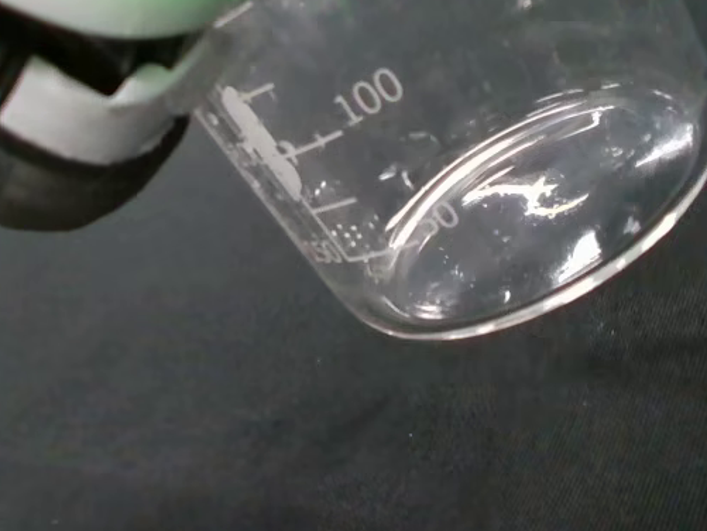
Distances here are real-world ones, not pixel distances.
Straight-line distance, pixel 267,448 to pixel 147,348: 7.9 centimeters.
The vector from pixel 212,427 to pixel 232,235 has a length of 9.3 centimeters.
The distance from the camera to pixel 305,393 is 18.8 centimeters.
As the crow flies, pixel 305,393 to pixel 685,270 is 8.1 centimeters.
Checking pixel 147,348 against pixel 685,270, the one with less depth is pixel 685,270.
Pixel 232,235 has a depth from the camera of 27.6 centimeters.
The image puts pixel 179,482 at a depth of 18.6 centimeters.
